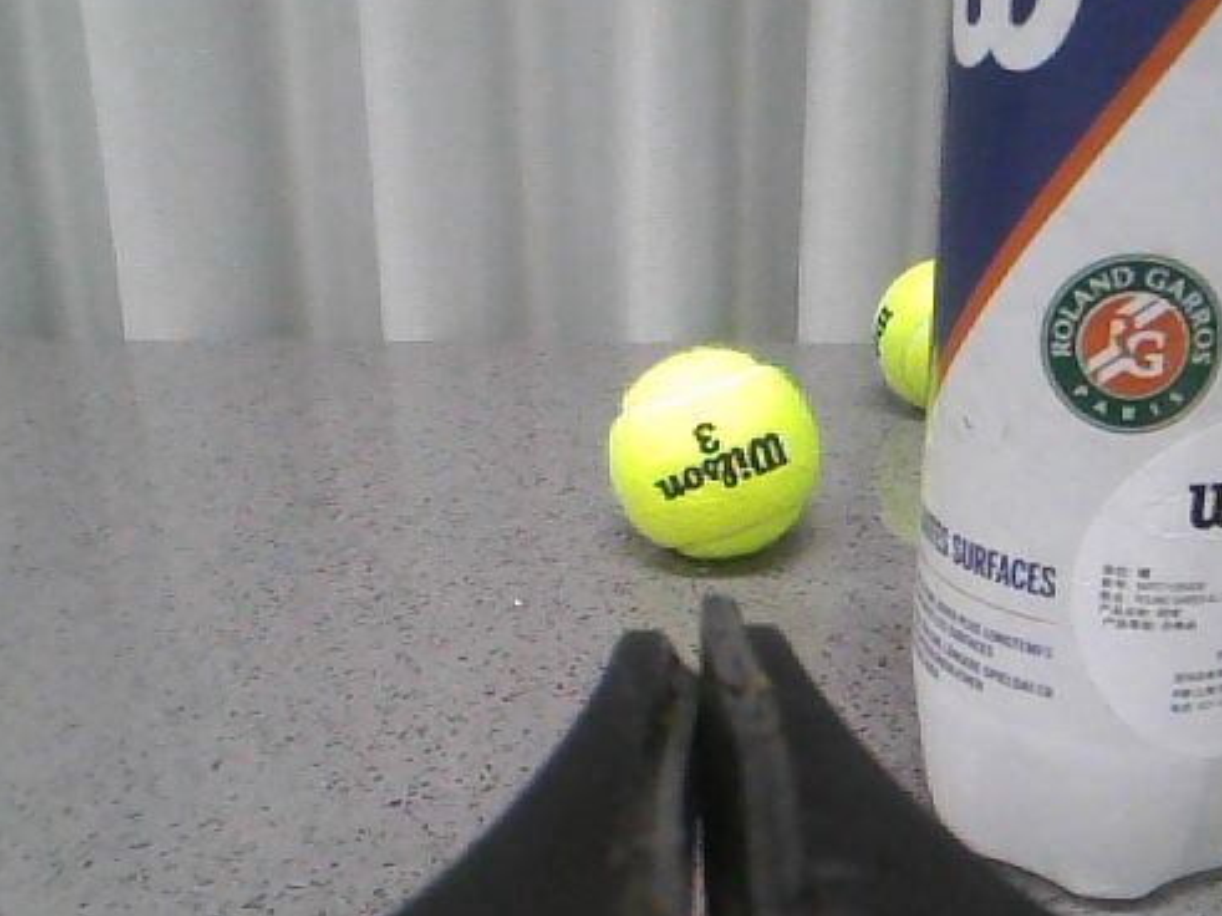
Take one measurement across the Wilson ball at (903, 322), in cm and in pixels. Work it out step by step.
Physical span ≈ 5.6 cm
Opposite edges: (901, 396), (905, 269)
Apparent span = √((905 − 901)² + (396 − 269)²) = 127 px
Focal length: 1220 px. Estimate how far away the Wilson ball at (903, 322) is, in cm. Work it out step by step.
Distance from the camera = focal length × physical span / apparent span = 1220 × 5.6 / 127 = 53.8 cm
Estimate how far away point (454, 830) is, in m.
0.266
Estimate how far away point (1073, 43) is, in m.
0.195
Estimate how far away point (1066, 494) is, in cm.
21.5
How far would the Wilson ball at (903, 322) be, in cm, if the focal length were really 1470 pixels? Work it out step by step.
Distance from the camera = focal length × physical span / apparent span = 1470 × 5.6 / 127 = 64.8 cm
